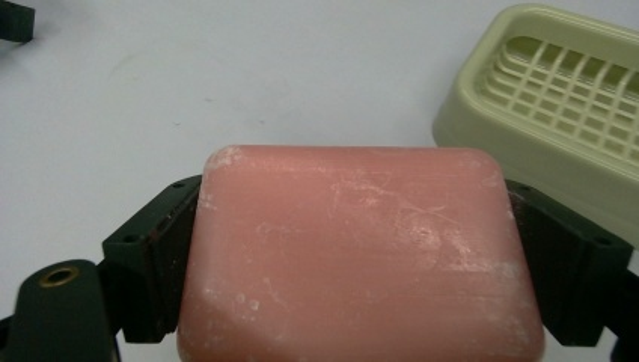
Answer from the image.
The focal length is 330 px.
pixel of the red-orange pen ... not visible
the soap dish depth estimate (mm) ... 150
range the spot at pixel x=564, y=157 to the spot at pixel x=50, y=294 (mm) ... 157
